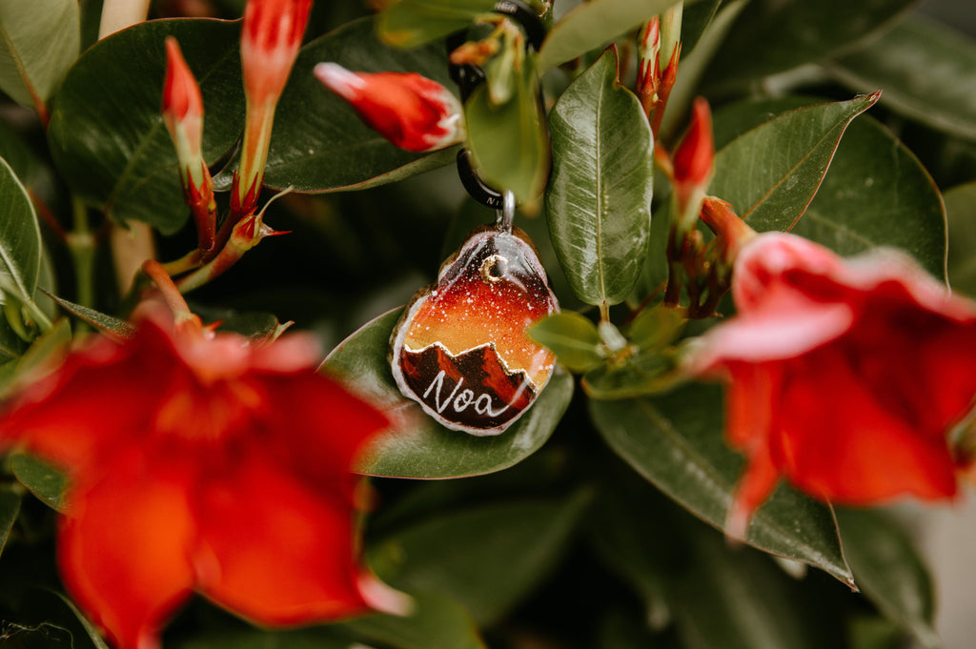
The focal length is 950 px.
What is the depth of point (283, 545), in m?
0.134
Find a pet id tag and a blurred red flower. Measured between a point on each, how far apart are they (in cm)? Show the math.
Pet id tag: pixel (477, 334), depth ≈ 16.7 cm
Blurred red flower: pixel (400, 106), depth ≈ 15.4 cm
Gap across the image ≈ 4.0 cm
Depth gap = 16.7 - 15.4 = 1.3 cm
Total distance = √(gap across the image² + depth gap²) = √(4.0² + 1.3²) = 4.2 cm
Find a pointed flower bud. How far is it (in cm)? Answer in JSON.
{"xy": [190, 142], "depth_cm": 14.7}
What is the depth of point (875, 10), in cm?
23.6
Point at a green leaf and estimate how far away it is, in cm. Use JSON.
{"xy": [713, 473], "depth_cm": 19.7}
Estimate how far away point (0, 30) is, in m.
0.176
